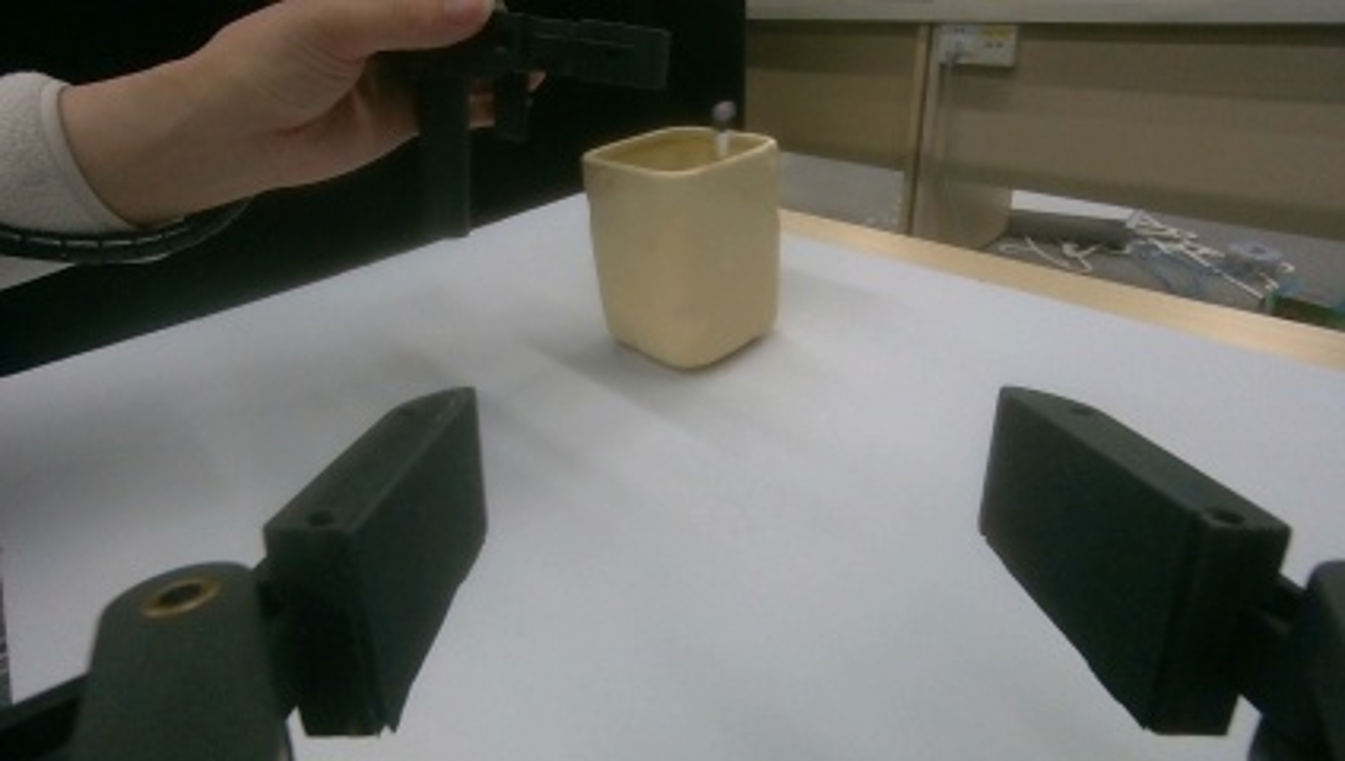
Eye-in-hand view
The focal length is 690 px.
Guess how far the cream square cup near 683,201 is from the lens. Estimated at 32.4 cm.
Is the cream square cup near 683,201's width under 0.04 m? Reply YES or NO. NO
